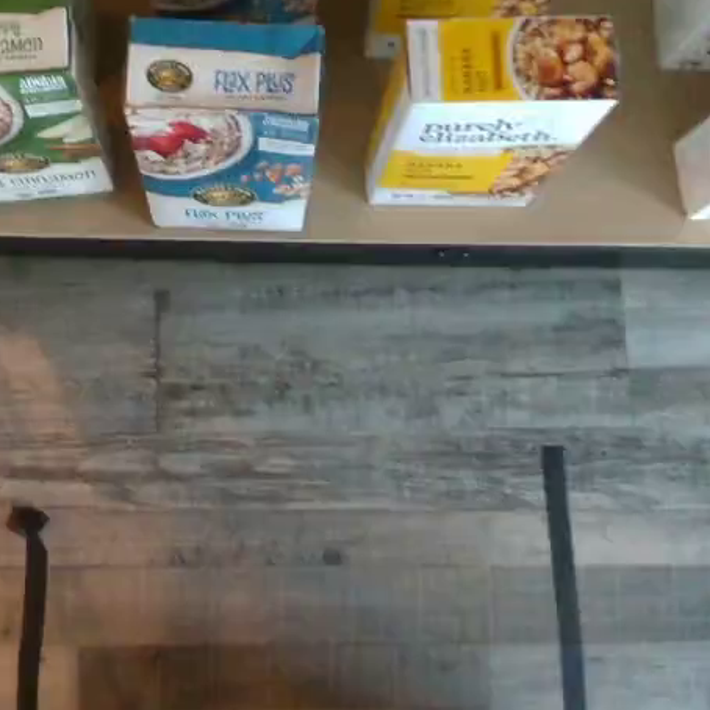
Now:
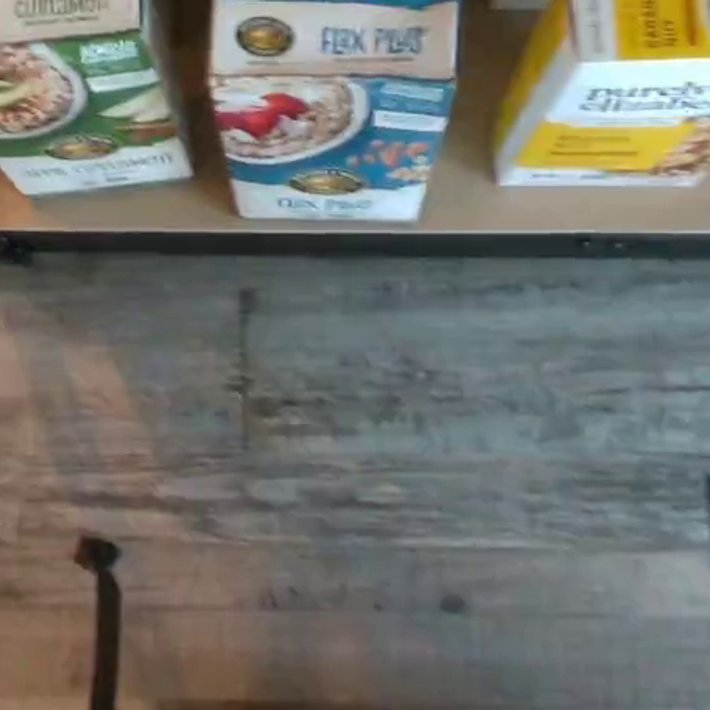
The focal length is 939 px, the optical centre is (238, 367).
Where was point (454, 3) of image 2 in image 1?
[318, 54]
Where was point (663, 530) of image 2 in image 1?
[506, 493]
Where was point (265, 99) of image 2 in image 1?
[170, 125]
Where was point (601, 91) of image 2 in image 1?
[433, 126]
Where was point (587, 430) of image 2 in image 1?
[444, 410]
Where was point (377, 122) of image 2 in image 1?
[261, 147]
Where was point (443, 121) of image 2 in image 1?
[312, 147]
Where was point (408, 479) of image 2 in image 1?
[297, 452]
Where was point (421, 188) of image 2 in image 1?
[302, 203]
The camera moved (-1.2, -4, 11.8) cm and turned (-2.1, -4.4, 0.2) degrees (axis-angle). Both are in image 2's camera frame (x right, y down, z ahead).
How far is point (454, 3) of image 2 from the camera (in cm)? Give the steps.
Match in image 1: (318, 54)
Lens distortion: small
With the camera's turn undone = (318, 54) rotated by (2.1, 4.4, -0.2) degrees = (392, 12)
Shift in x = 392 − 454 = -62 px
Pixels from centre = 392 − 238 = 154 px
Depth = (focal length × move right − pixels from centre × move ahead) / shift = (939 × (-1.2) − 154 × 11.8) / (-62) = (-1126.8 − 1817.2) / (-62) = -2944 / (-62) = 47.5 cm
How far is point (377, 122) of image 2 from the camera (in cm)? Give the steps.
Match in image 1: (261, 147)
Lens distortion: small
With the camera's turn undone = (261, 147) rotated by (2.1, 4.4, -0.2) degrees = (333, 109)
Shift in x = 333 − 377 = -44 px
Pixels from centre = 333 − 238 = 95 px
Depth = (focal length × move right − pixels from centre × move ahead) / shift = (939 × (-1.2) − 95 × 11.8) / (-44) = (-1126.8 − 1121) / (-44) = -2247.8 / (-44) = 51.1 cm
